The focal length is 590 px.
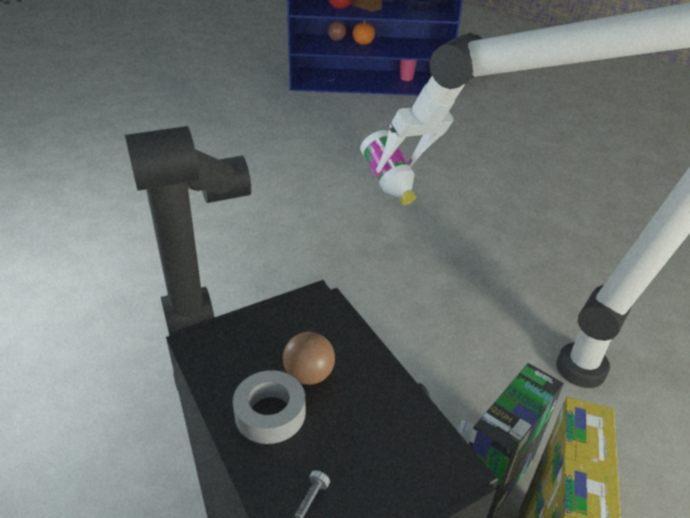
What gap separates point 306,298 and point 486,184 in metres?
1.22

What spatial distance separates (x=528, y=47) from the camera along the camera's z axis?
0.86 m

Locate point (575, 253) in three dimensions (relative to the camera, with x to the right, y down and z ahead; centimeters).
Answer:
(56.6, -1.4, 143.9)

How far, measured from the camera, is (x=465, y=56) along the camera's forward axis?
2.991ft

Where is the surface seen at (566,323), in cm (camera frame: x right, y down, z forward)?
(47.0, 13.6, 124.6)

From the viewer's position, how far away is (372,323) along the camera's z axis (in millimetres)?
1230

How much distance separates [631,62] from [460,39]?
1.94m

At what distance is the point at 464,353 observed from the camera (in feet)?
3.84

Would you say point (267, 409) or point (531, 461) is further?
point (531, 461)

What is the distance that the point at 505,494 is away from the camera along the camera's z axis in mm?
904

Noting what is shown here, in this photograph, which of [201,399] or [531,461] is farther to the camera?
[531,461]

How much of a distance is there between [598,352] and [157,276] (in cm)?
93.1

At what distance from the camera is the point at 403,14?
2043 millimetres

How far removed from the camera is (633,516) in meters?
0.91

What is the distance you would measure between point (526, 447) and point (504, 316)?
17.30 inches

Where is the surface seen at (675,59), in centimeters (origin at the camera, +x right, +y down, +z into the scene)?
(140.5, -84.8, 249.3)

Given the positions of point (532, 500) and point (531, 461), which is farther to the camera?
point (531, 461)

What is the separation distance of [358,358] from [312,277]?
828 millimetres

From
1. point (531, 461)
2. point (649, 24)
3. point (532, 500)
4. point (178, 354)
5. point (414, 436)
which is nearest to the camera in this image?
point (414, 436)

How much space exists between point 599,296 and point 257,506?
802 mm

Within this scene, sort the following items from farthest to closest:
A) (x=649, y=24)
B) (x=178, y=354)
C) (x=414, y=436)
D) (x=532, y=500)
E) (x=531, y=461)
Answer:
(x=531, y=461) > (x=532, y=500) > (x=649, y=24) > (x=178, y=354) > (x=414, y=436)

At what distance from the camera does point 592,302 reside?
1.02 m

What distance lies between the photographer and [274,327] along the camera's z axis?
544 millimetres
